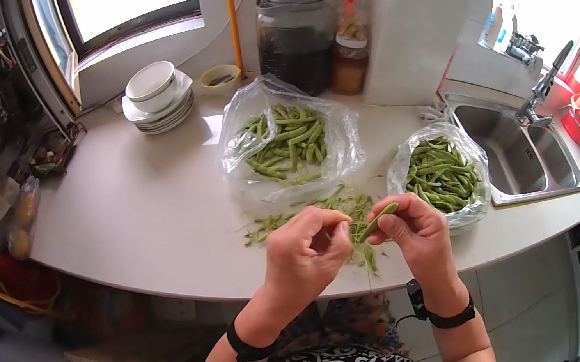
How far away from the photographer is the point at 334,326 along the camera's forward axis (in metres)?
0.525

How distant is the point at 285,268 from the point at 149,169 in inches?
19.22

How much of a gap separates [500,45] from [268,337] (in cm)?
104.5

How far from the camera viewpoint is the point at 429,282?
8.50 inches

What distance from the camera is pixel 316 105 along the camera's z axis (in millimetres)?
451

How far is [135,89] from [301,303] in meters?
0.566

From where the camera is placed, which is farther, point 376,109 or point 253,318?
point 376,109

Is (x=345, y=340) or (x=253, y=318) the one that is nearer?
(x=253, y=318)

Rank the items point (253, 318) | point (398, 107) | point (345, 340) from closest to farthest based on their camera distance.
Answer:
point (253, 318) < point (345, 340) < point (398, 107)

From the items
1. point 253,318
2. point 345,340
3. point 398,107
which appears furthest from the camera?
point 398,107

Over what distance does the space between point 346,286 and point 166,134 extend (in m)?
0.540

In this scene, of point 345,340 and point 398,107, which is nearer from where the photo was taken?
point 345,340

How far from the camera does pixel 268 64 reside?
0.484 metres

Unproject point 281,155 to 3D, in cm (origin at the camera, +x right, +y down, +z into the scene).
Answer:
(-1.7, -4.9, 46.2)

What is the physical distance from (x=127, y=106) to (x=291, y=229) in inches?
21.40

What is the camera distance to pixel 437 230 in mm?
214

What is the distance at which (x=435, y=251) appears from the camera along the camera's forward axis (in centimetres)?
20.8

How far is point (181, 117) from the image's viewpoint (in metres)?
0.520

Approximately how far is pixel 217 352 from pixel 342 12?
2.219ft

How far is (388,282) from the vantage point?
0.333 meters

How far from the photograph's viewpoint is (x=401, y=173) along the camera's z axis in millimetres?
369

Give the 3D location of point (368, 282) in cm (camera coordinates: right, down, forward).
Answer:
(12.1, 16.1, 34.0)

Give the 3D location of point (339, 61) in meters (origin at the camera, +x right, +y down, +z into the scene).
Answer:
(0.109, -0.279, 0.501)
